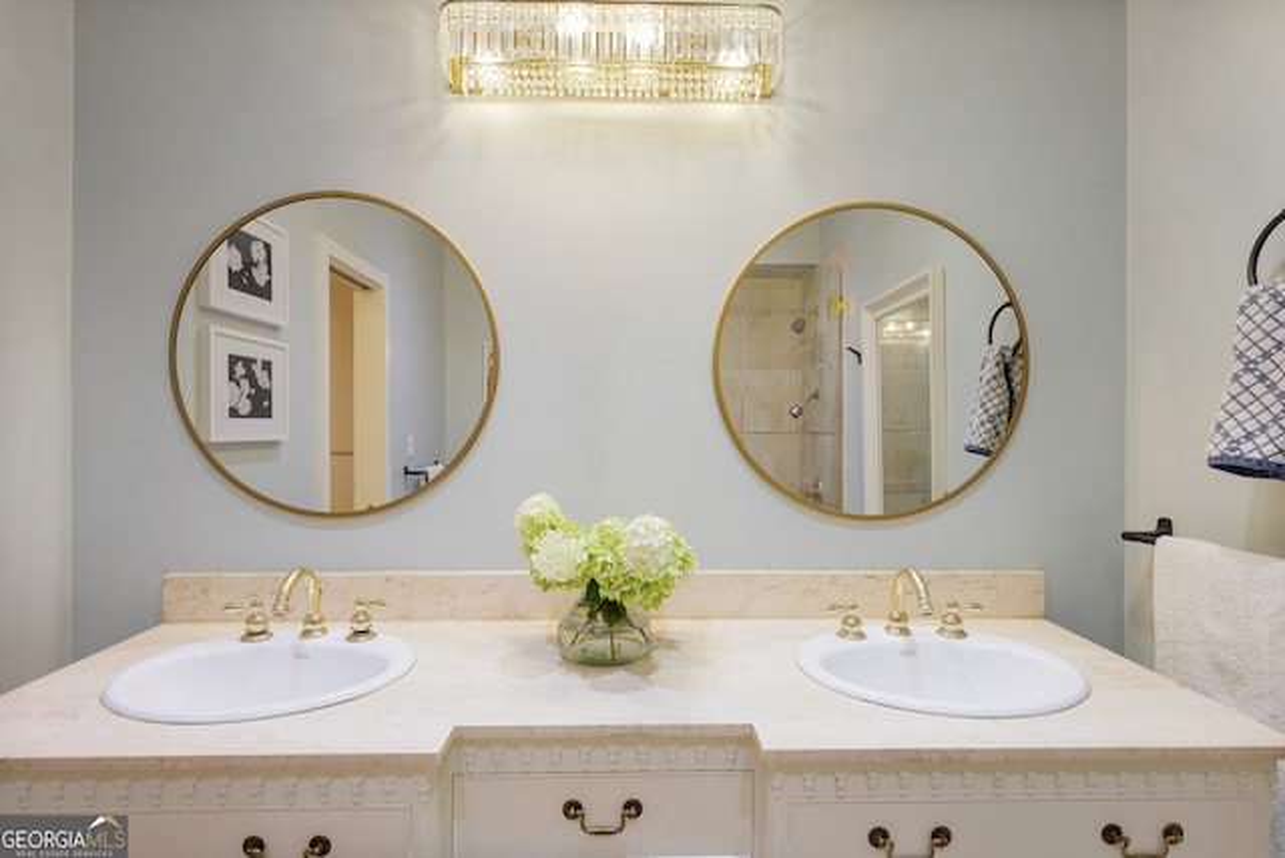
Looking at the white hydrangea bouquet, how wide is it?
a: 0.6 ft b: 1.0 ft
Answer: b
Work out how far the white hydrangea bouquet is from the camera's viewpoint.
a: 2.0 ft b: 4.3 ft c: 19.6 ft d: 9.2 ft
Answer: b
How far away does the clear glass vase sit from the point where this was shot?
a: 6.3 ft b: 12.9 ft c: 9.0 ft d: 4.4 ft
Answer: d
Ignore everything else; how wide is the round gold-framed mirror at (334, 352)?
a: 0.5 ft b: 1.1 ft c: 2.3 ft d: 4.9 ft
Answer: c
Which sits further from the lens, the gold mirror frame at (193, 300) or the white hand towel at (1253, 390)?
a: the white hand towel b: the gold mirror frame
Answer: b
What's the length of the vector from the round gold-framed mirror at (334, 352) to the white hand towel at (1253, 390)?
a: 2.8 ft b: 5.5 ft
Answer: b
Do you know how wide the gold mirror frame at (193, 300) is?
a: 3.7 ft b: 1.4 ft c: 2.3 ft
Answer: c
